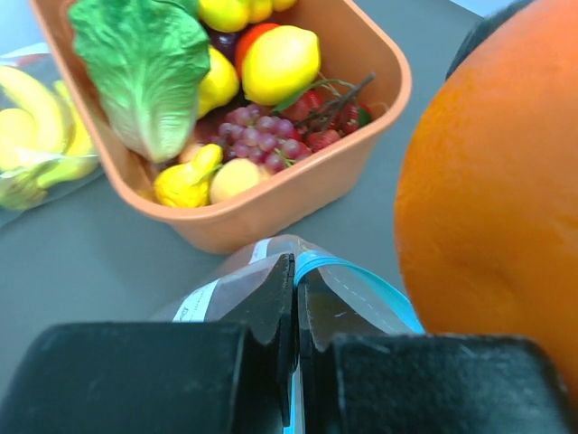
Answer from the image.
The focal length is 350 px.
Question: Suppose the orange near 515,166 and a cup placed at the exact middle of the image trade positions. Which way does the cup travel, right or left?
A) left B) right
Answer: B) right

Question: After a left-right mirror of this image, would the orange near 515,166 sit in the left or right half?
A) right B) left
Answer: B) left

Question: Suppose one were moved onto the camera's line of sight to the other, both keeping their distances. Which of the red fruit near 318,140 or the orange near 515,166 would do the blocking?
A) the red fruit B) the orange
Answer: B) the orange

